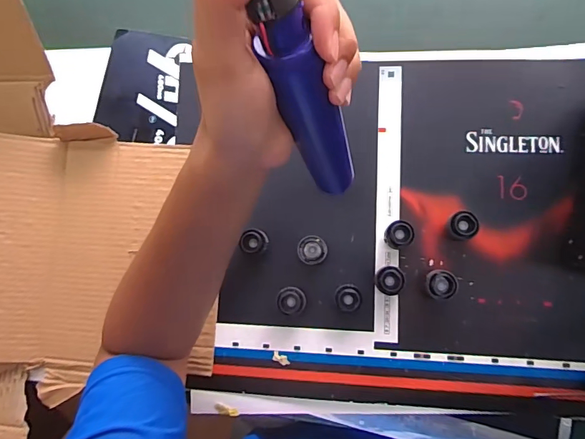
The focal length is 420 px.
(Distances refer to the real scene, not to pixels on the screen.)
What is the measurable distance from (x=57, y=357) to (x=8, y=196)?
0.183 m

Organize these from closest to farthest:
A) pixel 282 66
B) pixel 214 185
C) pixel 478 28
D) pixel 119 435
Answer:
pixel 282 66, pixel 214 185, pixel 119 435, pixel 478 28

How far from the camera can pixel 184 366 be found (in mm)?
402

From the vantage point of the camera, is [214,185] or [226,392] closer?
[214,185]

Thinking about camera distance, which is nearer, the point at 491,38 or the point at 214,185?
the point at 214,185

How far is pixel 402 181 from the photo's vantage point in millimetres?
441

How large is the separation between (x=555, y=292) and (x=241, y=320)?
1.040 ft

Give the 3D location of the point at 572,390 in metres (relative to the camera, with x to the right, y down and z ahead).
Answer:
(0.262, 0.160, 0.391)

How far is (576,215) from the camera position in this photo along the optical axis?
412 mm

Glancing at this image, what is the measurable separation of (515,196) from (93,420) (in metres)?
0.430

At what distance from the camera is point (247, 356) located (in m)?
0.440

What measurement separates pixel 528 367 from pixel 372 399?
15.4 centimetres

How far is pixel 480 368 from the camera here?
0.412m

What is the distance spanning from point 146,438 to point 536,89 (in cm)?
47.8

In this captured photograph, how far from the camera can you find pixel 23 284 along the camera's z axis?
1.510 feet

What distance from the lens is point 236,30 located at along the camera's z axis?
0.598 feet

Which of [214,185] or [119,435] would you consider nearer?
[214,185]

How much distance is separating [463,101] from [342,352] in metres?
0.293

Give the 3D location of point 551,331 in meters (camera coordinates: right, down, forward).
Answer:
(0.254, 0.110, 0.409)

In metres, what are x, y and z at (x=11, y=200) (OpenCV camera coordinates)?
(-0.306, -0.021, 0.454)

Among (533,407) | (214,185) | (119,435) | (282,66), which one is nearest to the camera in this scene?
(282,66)

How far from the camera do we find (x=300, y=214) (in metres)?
0.440

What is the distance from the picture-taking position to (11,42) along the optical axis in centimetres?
42.6
